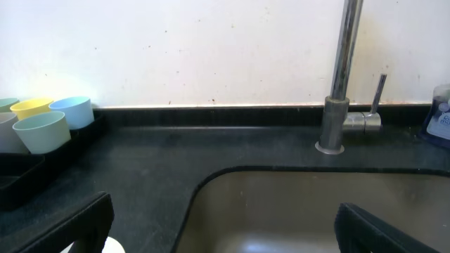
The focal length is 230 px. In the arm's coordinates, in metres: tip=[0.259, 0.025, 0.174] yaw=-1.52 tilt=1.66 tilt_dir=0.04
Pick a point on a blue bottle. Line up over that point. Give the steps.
Blue bottle: pixel (439, 115)
Going straight down, the gripper lands: below the image
Error right in the image ≈ 0.319 m
Error up in the image ≈ 0.284 m
Image right, in the arm's axes = (cos(yaw), sin(yaw)) = (cos(-1.52), sin(-1.52)) = (0.051, -0.999)
Image up, in the arm's axes = (-sin(yaw), cos(yaw)) = (0.999, 0.051)
Move = error right × image right + error up × image up = 0.319 × (0.051, -0.999) + 0.284 × (0.999, 0.051) = (0.300, -0.304) m
New position = tip + move = (0.259, 0.025) + (0.300, -0.304) = (0.559, -0.279) m
Distance to move = √(0.300² + (-0.304)²) = 0.427 m
Already lined up (within 0.02 m)? 0.427 ≥ 0.02, so no
